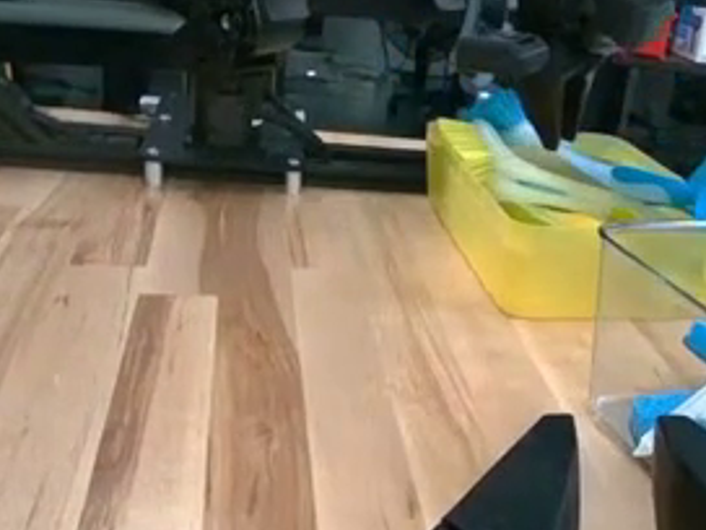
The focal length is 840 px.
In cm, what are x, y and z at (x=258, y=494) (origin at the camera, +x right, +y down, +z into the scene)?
(-3.8, 9.7, 36.6)

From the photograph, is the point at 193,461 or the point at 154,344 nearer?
the point at 193,461

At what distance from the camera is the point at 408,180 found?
0.763 m

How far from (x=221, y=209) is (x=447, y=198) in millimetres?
174

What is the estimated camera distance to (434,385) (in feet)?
1.506

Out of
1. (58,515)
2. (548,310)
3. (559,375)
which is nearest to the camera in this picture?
(58,515)

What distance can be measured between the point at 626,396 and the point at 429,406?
4.09 inches

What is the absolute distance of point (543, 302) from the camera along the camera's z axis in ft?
1.781

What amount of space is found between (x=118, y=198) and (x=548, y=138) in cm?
32.4

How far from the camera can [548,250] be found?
52.5 cm

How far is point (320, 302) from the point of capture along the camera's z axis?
541mm

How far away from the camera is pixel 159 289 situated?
21.33 inches

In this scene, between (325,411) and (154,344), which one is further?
(154,344)

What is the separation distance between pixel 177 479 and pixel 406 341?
0.559 feet

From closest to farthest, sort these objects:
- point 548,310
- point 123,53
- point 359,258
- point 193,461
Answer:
point 193,461, point 548,310, point 359,258, point 123,53

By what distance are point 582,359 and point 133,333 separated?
25.5 centimetres

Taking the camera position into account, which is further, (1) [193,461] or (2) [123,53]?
(2) [123,53]

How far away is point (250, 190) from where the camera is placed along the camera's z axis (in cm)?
72.5

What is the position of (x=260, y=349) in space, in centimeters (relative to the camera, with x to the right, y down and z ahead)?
(-4.8, 4.7, 48.3)

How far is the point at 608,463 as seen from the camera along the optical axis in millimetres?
399

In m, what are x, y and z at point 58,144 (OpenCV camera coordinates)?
(-0.221, -0.093, 0.720)

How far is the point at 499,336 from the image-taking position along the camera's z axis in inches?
20.37

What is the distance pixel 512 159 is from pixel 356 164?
164 mm
